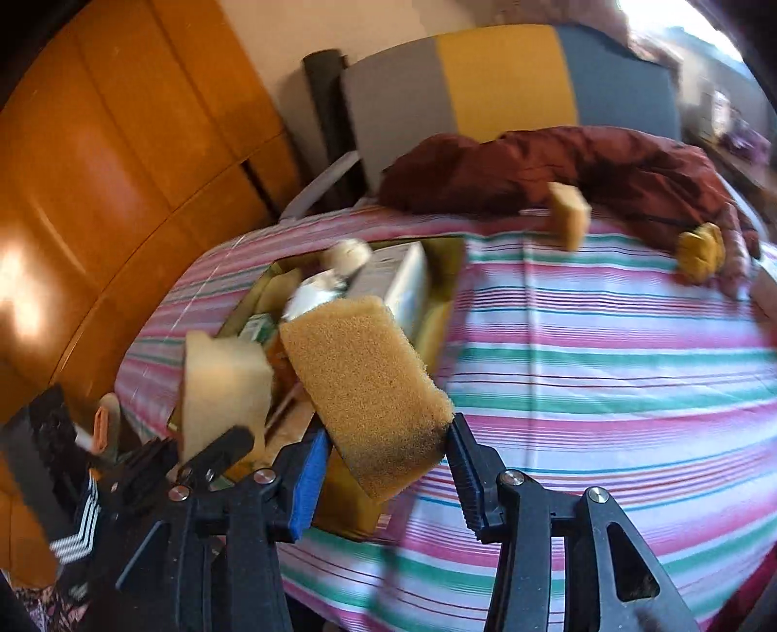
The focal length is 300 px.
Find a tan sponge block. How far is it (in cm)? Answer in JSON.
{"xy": [387, 417], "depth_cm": 10.7}
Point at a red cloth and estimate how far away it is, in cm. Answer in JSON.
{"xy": [592, 156], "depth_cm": 27.2}
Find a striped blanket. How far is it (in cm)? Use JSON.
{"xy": [597, 369], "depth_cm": 19.8}
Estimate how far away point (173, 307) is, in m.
0.609
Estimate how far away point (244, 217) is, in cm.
106.1
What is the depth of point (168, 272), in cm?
80.5
